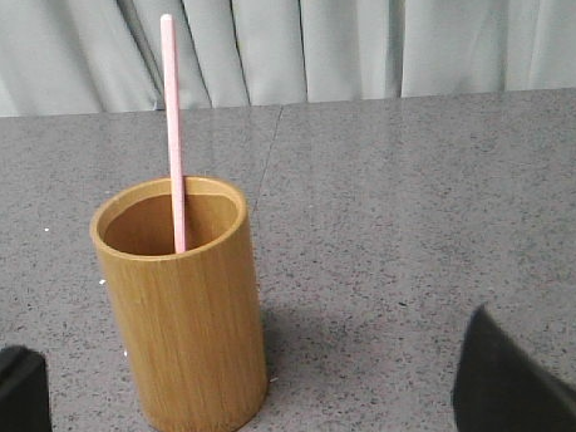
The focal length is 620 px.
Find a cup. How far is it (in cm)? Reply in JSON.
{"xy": [185, 307], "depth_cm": 30.3}
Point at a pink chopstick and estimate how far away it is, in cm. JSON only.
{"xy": [168, 30], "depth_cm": 33.8}
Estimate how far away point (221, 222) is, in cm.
34.6
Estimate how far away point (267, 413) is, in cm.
36.7
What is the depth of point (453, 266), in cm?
45.9
